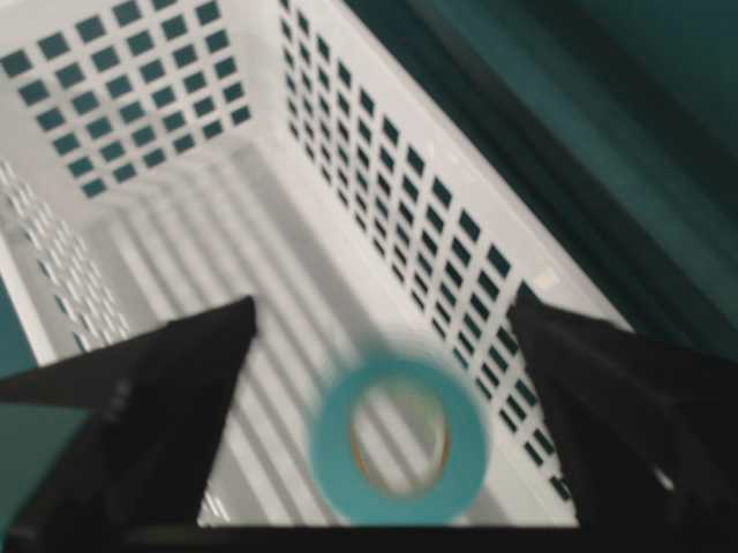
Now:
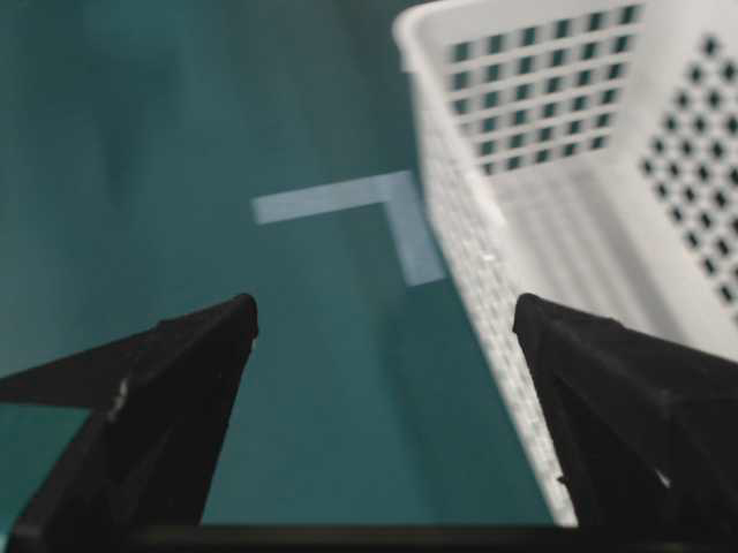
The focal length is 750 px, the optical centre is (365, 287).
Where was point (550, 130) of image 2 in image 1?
[179, 116]
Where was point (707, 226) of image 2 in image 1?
[350, 182]
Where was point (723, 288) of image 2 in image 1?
[381, 241]
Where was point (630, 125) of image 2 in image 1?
[264, 89]
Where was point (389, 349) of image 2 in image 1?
hidden
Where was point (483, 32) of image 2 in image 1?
[31, 39]
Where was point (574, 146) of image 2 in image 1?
[219, 124]
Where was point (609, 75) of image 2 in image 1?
[210, 47]
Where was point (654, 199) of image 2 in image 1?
[309, 162]
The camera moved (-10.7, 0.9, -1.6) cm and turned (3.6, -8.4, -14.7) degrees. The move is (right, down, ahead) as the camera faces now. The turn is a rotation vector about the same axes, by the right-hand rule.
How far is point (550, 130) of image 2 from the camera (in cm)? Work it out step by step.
In image 1: (179, 116)
Lens distortion: small
With the camera's turn undone = (179, 116) rotated by (-3.6, 8.4, 14.7) degrees = (334, 141)
Shift in x = 334 - 550 = -216 px
Pixels from centre = 334 - 365 = -31 px
Depth = (focal length * move right - pixels from centre * move ahead) / shift = (750 * (-10.7) - (-31) * (-1.6)) / (-216) = (-8025 - 49.6) / (-216) = -8074.6 / (-216) = 37.4 cm
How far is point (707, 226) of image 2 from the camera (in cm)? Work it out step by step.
In image 1: (350, 182)
Lens distortion: small
With the camera's turn undone = (350, 182) rotated by (-3.6, 8.4, 14.7) degrees = (480, 242)
Shift in x = 480 - 707 = -227 px
Pixels from centre = 480 - 365 = 115 px
Depth = (focal length * move right - pixels from centre * move ahead) / shift = (750 * (-10.7) - 115 * (-1.6)) / (-227) = (-8025 - (-184)) / (-227) = -7841 / (-227) = 34.5 cm
